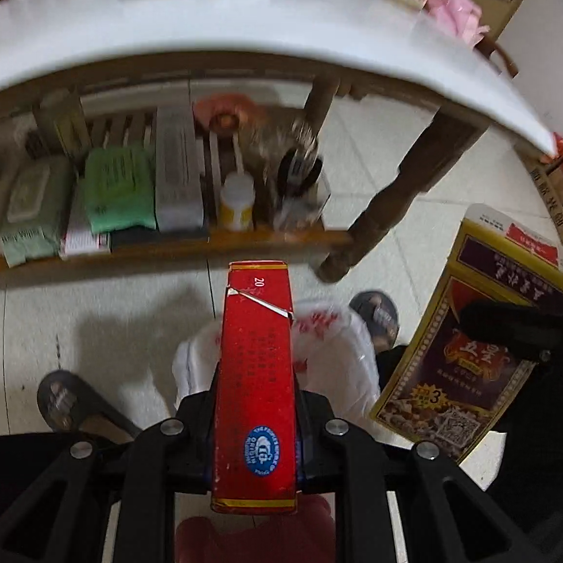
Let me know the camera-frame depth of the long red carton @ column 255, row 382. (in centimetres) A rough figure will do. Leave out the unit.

9

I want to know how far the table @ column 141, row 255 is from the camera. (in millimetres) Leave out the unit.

417

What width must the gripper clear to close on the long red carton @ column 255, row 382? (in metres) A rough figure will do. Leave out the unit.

0.02

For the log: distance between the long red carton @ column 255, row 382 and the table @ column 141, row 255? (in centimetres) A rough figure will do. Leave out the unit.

38

